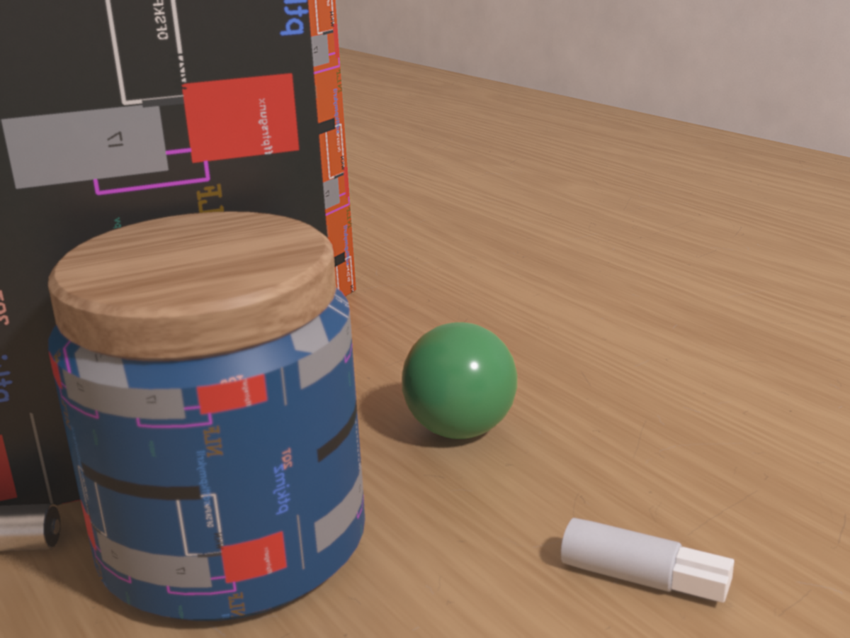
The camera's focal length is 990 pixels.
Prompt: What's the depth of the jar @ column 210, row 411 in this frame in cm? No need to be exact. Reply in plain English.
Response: Somewhere near 25 centimetres.

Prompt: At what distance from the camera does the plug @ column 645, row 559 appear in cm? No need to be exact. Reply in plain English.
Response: Roughly 29 centimetres from the viewpoint.

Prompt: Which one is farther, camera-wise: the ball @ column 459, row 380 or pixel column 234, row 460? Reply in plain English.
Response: Probably the ball @ column 459, row 380.

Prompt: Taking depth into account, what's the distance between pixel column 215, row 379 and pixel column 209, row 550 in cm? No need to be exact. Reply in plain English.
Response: Estimated: 5 centimetres.

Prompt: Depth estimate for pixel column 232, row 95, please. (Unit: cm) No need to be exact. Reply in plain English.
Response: Approximately 31 centimetres.

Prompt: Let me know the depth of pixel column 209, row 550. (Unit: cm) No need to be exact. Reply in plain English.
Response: Its depth is about 27 centimetres.

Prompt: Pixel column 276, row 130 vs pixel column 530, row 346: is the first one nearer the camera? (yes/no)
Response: Yes.

